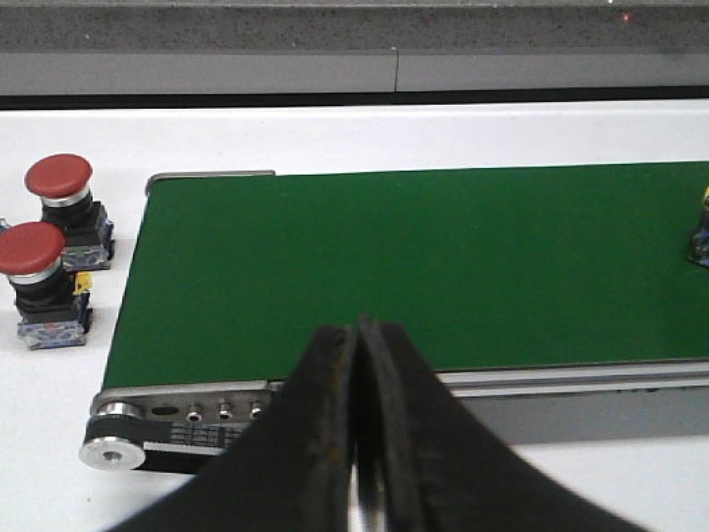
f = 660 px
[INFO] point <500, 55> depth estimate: 55.9cm.
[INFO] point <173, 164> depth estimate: 52.2cm.
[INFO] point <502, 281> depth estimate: 35.4cm.
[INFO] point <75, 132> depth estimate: 54.8cm.
